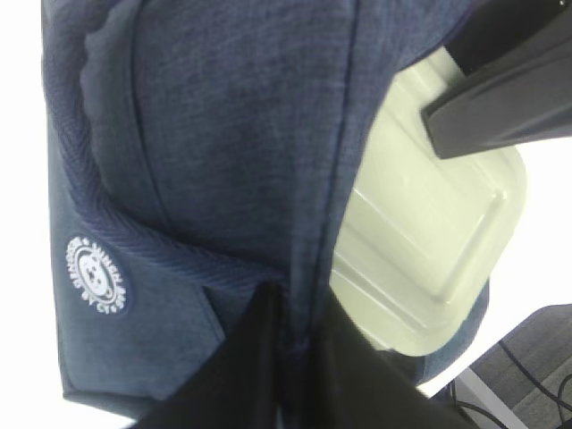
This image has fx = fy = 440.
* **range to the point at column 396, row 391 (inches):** 3
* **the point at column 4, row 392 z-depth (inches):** 11
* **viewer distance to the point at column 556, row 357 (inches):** 53
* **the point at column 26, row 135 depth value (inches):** 11
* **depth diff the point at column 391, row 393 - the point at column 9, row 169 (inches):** -8
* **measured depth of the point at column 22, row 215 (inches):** 11
